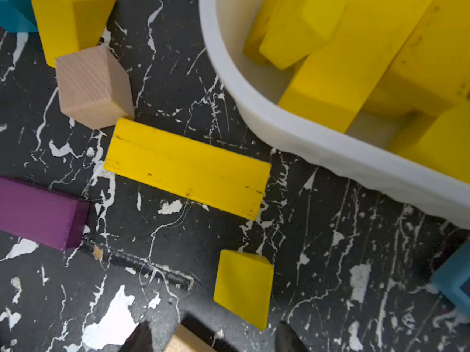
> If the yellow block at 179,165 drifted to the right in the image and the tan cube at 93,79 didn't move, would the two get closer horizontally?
no
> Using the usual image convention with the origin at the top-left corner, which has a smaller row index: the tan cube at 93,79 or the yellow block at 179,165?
the tan cube
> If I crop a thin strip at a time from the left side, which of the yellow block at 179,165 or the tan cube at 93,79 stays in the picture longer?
the yellow block
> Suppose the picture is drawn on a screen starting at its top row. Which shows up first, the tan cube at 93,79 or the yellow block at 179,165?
the tan cube
